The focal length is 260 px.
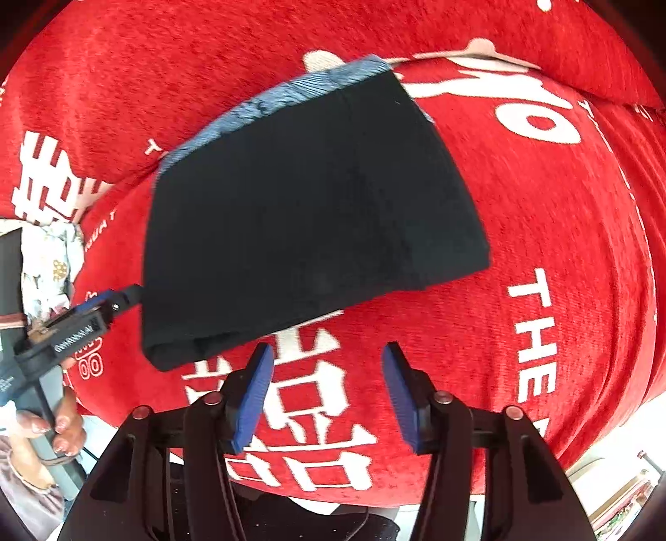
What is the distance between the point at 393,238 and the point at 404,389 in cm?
8.2

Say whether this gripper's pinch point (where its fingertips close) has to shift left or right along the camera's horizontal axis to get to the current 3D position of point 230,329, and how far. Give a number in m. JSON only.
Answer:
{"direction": "left", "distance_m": 0.069}

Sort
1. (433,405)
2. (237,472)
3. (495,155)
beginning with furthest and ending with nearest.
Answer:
1. (237,472)
2. (495,155)
3. (433,405)

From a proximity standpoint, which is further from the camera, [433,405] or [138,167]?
[138,167]

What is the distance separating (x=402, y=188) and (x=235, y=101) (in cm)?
25.1

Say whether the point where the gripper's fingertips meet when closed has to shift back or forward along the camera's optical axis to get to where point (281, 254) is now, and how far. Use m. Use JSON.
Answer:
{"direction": "forward", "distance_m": 0.027}

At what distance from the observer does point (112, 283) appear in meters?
0.319

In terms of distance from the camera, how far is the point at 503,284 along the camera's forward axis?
16.3 centimetres

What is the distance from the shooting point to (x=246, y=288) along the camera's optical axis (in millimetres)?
162

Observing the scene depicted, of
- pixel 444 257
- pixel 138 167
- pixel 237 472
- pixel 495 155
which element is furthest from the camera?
pixel 138 167

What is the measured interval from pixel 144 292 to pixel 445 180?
0.249 m

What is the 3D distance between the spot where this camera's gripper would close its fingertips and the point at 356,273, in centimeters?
4.6

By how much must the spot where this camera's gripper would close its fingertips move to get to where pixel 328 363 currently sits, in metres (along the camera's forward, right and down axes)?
(0.067, -0.001, 0.027)

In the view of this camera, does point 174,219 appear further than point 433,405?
Yes

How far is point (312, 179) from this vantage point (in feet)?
0.511

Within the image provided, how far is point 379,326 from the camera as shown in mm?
186

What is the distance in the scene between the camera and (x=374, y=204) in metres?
0.141

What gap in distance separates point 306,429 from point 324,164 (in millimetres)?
211

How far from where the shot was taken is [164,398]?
0.833 ft

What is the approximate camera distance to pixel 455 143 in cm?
18.1

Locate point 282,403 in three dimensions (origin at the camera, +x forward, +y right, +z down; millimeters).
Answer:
(205, -41, 106)

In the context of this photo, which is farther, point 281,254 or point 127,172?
point 127,172

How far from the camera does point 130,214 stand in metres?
0.322

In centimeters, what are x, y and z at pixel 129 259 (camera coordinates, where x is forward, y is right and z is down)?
(30.6, -30.7, -3.6)

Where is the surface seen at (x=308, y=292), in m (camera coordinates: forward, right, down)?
(0.151, -0.012, 0.005)

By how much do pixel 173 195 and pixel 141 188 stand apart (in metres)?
0.229

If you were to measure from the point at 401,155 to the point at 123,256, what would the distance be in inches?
16.38
